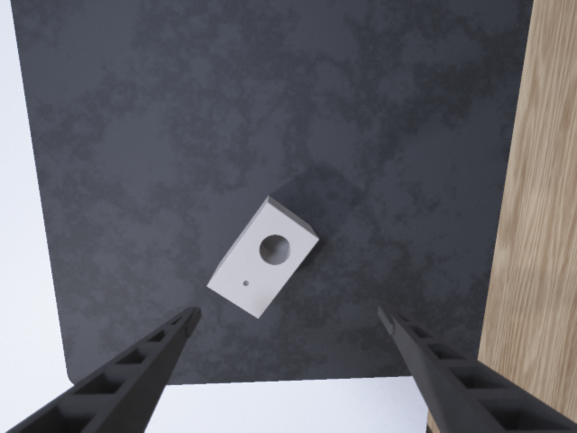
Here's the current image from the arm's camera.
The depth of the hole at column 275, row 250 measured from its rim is 3.5cm.
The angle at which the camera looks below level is 79 deg.
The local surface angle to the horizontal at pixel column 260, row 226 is 0 deg.
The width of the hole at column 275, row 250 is 2.4cm.
